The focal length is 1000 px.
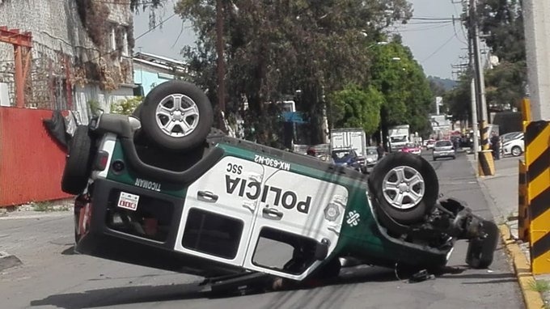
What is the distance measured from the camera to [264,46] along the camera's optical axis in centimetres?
4691

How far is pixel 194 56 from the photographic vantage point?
50.4m

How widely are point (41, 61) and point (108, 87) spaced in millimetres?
7000

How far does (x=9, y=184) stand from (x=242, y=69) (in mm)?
19418

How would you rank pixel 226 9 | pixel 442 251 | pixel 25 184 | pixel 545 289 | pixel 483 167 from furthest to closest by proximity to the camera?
pixel 226 9 → pixel 483 167 → pixel 25 184 → pixel 442 251 → pixel 545 289

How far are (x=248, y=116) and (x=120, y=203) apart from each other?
3973 cm

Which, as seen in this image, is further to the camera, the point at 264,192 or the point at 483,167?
the point at 483,167

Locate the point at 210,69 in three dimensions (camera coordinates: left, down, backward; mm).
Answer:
(3207, -4215, -49688)

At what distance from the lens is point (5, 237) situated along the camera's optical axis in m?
22.3

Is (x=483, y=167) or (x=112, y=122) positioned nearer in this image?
(x=112, y=122)

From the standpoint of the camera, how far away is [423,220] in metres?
11.5

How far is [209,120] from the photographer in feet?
36.1

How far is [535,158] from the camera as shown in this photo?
35.9 ft

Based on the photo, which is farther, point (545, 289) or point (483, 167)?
point (483, 167)

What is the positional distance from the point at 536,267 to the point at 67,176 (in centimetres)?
524

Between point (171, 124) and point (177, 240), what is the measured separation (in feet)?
4.16

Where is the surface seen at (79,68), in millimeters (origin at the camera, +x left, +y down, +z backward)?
(8448, -3726, -43094)

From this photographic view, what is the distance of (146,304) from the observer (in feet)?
37.5

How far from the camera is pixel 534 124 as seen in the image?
10.9 meters

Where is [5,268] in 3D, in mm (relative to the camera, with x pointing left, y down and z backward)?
(4560, 1921, -16844)

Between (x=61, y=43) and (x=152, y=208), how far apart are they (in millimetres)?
32822

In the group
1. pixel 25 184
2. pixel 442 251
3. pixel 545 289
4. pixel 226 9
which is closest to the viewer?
pixel 545 289

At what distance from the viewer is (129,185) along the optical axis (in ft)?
35.4
